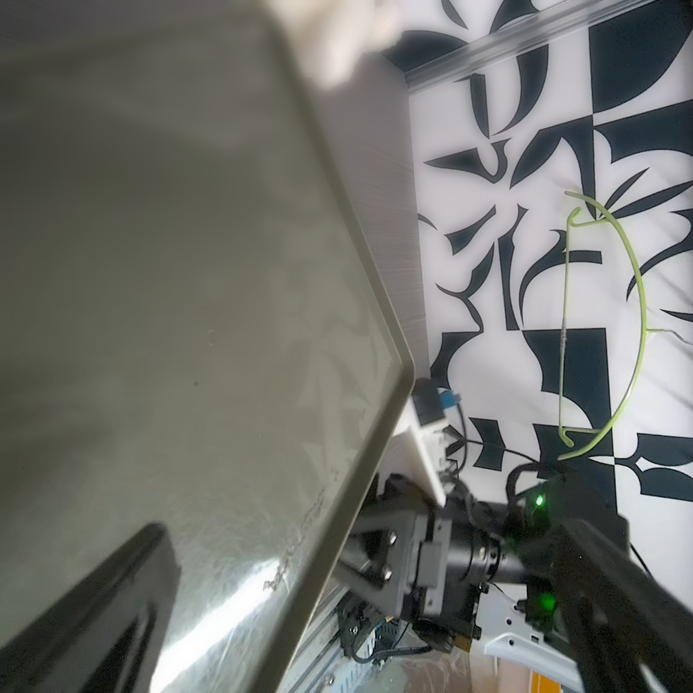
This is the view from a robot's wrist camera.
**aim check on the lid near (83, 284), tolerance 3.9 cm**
No.

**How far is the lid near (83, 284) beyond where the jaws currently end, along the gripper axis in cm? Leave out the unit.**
3.9

